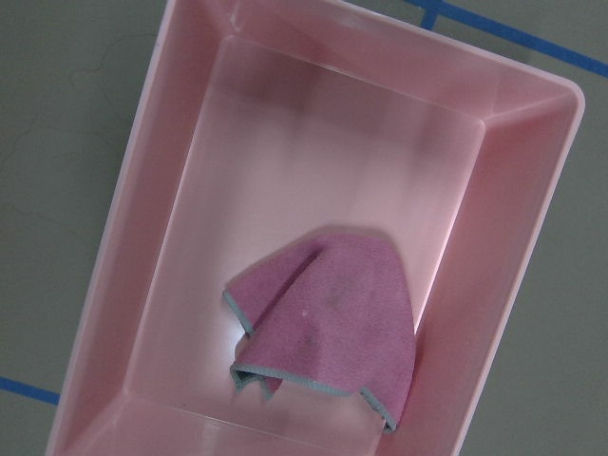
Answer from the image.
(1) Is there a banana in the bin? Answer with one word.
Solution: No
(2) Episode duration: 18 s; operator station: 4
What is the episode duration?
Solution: The episode duration is 18 s.
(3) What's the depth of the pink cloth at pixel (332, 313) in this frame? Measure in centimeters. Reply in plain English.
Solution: I'd estimate 33.2 cm.
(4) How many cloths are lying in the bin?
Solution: There is one cloth in the bin.
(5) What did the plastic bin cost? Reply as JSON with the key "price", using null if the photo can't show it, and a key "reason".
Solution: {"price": null, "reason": "The photo does not show what the bin cost."}
